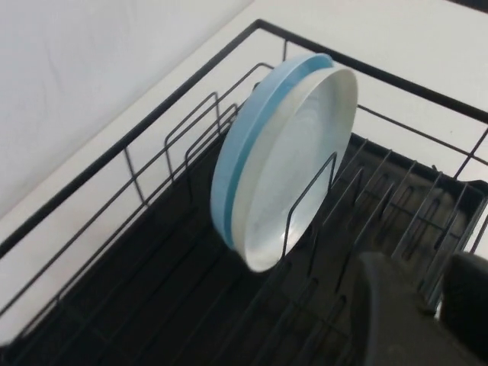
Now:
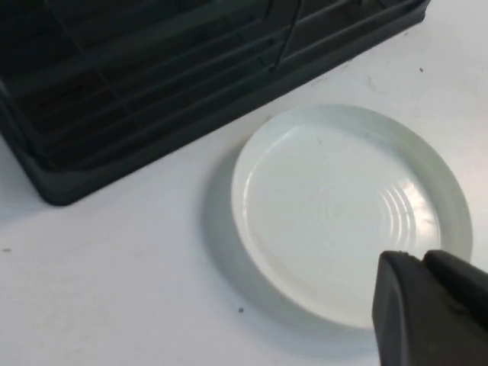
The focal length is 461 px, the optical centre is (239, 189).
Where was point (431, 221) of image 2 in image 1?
out of view
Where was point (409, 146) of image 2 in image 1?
out of view
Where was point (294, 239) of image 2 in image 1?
out of view
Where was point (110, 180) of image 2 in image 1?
out of view
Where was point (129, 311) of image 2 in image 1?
out of view
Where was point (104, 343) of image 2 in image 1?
out of view
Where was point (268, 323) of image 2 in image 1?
out of view
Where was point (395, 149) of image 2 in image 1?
out of view
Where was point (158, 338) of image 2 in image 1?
out of view
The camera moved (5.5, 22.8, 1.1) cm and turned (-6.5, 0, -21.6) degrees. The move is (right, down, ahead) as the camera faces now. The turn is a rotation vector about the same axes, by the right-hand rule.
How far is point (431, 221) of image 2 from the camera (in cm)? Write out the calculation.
Match in image 1: out of view, so can't triangulate
Depth by eye ~ 37.8 cm
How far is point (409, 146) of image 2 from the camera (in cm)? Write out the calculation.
Match in image 1: out of view, so can't triangulate
Depth by eye ~ 40.1 cm
